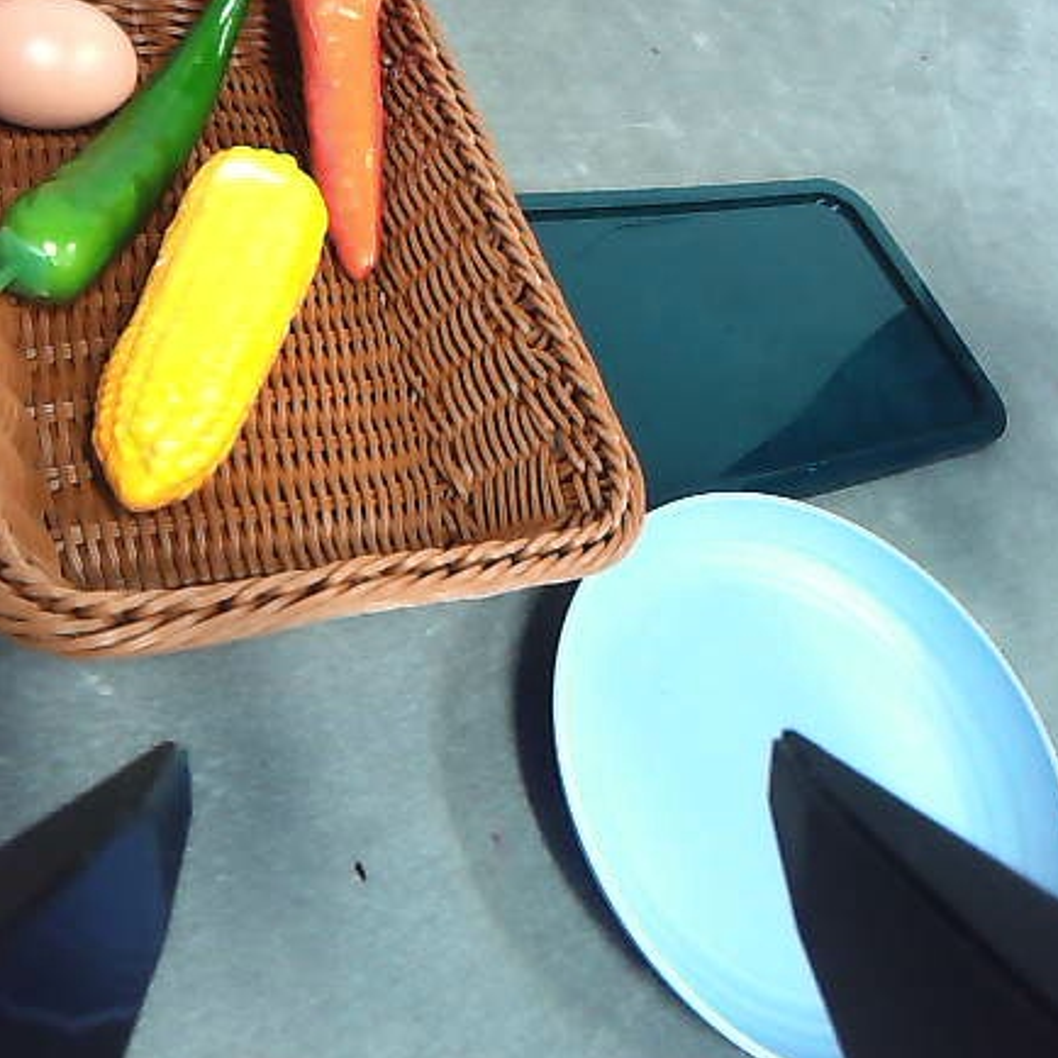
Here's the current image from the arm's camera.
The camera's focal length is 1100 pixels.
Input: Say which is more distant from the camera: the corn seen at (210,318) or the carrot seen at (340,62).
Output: Looks like the carrot.
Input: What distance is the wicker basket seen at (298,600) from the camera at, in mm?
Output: About 278 mm.
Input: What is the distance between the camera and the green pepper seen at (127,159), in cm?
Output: I'd estimate 36.5 cm.
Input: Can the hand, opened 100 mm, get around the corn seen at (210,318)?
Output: yes
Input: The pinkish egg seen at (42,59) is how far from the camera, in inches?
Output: Somewhere near 14.5 in.
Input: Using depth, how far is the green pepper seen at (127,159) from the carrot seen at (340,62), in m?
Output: Somewhere around 0.089 m.
